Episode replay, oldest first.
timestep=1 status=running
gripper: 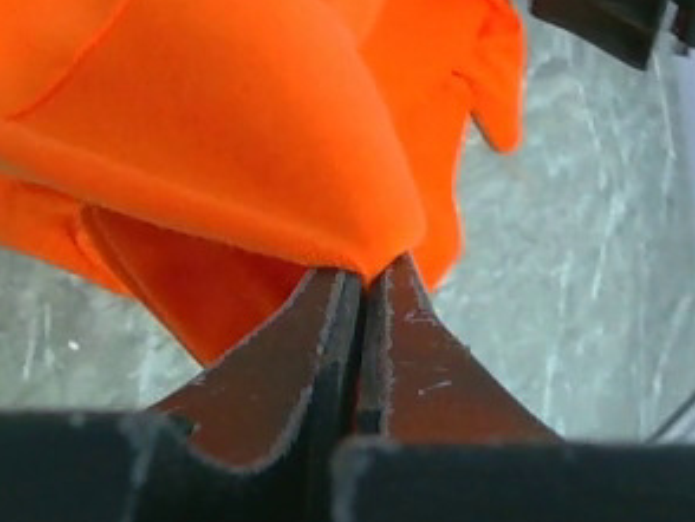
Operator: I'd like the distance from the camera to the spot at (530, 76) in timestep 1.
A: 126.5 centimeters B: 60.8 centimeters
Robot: B
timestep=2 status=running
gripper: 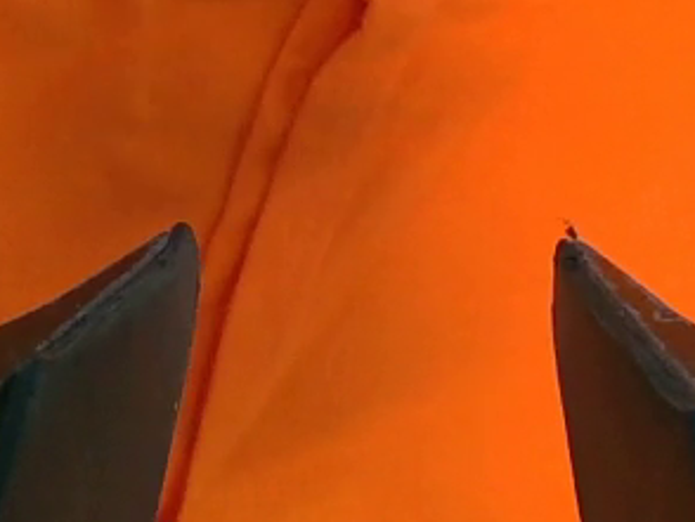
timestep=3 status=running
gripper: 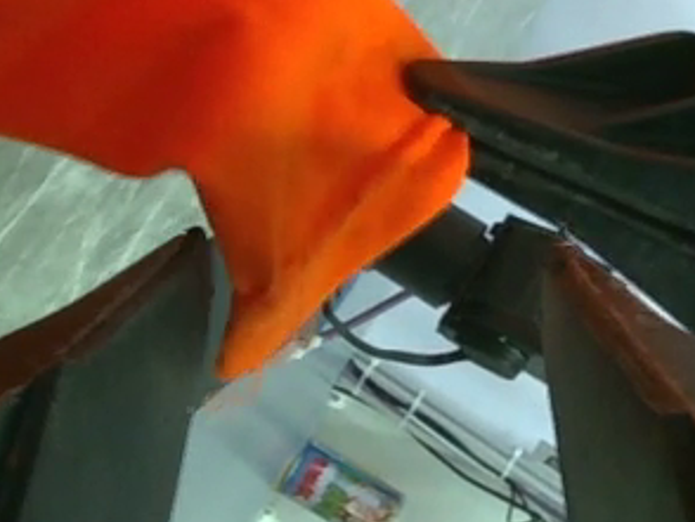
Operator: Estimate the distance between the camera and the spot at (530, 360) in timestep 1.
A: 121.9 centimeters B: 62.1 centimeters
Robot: B
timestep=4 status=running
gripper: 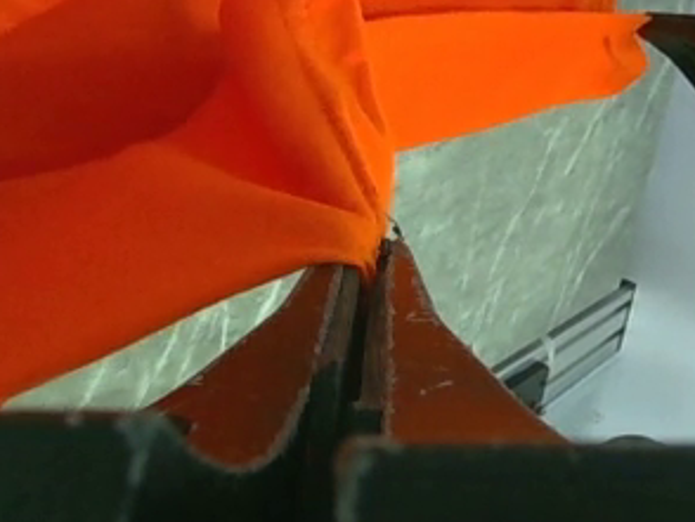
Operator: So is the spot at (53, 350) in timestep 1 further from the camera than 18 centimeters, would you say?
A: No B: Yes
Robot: B
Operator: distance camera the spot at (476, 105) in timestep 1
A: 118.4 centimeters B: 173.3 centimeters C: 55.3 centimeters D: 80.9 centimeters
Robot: C
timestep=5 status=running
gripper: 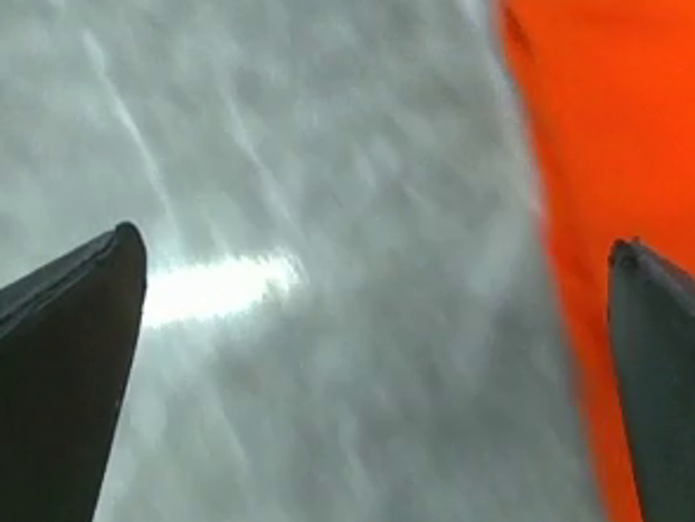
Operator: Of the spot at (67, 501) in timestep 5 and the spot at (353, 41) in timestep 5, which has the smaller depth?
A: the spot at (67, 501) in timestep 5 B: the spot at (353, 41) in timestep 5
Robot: A
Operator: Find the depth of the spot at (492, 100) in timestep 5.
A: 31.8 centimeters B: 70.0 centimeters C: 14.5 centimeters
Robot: A
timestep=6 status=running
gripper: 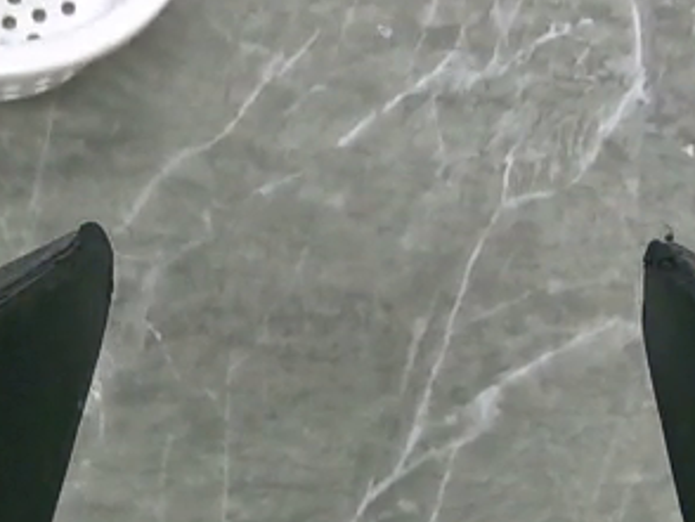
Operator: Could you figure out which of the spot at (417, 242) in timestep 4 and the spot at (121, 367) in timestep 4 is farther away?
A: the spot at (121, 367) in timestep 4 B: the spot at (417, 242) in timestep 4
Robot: B
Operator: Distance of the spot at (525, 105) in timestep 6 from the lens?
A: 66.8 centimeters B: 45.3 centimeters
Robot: B
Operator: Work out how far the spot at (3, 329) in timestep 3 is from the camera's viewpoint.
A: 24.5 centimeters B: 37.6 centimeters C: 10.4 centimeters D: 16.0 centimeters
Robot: A
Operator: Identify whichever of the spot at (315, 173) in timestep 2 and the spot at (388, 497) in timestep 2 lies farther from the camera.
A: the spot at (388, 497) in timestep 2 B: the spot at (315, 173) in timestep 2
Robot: A
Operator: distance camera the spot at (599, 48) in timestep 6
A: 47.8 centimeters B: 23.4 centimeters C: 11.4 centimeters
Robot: A
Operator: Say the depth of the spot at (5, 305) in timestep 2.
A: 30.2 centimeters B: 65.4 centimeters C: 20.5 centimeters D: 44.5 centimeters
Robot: C
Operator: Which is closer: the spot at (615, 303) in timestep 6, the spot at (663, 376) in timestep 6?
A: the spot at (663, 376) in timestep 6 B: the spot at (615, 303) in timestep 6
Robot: A
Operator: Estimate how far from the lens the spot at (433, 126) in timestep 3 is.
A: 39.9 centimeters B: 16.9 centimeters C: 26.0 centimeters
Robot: B
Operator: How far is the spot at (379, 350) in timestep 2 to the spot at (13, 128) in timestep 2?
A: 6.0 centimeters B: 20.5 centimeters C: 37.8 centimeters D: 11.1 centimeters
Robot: D
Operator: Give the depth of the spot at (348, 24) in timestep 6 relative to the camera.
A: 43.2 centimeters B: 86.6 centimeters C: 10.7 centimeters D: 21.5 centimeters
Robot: A
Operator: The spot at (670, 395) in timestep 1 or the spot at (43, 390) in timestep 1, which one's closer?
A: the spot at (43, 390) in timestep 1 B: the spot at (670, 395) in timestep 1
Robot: A
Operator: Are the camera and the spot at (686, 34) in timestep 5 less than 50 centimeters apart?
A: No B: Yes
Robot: B
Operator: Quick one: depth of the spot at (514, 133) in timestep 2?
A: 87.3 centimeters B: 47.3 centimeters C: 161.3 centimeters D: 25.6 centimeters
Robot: D
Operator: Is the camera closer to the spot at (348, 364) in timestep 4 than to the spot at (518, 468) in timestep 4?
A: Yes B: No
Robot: B
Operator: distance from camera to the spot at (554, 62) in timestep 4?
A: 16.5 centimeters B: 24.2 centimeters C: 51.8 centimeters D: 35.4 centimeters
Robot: C
